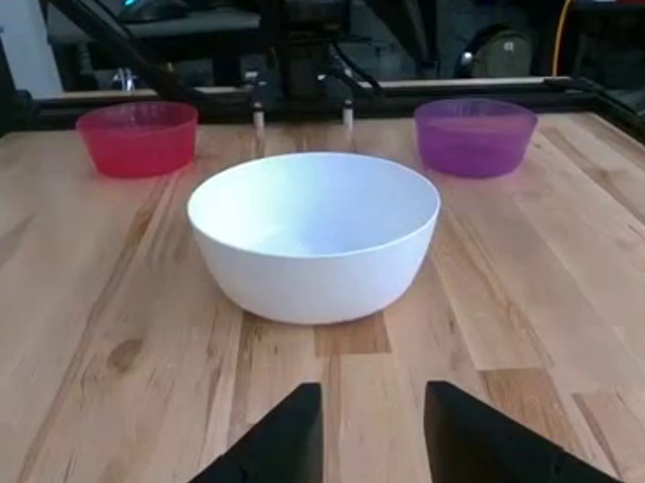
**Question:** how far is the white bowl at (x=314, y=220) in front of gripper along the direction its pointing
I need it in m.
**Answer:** About 0.330 m.

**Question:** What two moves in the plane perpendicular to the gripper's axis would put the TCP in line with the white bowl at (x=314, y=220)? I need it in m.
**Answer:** It's 0.021 m left and 0.034 m down.

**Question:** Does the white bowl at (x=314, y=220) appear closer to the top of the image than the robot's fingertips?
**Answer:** Yes.

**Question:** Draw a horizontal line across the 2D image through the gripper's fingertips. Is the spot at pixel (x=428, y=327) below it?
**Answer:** No.

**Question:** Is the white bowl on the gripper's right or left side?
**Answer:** I'd say left.

